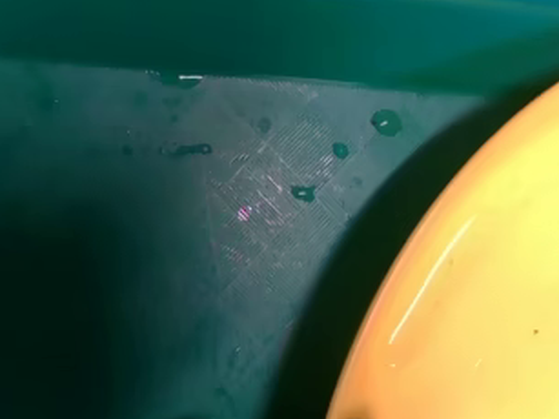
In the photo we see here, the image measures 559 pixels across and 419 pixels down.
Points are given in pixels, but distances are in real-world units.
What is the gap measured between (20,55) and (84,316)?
0.04m

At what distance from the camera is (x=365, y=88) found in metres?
0.11

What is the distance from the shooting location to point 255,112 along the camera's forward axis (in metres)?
0.11

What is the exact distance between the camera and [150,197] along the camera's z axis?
0.10m

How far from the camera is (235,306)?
102 millimetres

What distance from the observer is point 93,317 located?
97 millimetres

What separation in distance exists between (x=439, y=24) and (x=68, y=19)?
0.06 m

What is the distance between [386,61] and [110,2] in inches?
1.83

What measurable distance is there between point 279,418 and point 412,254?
3.8cm

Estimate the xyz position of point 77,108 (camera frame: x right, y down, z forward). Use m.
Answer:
(-0.033, -0.016, 0.099)

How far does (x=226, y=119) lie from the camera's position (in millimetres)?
105

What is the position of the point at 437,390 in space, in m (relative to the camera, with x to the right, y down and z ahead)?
(0.029, 0.033, 0.105)

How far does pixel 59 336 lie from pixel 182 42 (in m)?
0.05

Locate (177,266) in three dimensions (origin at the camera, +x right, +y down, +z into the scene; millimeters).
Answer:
(-17, 10, 101)

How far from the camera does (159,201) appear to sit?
0.10 metres

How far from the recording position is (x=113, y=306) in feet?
0.32

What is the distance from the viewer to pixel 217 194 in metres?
0.10
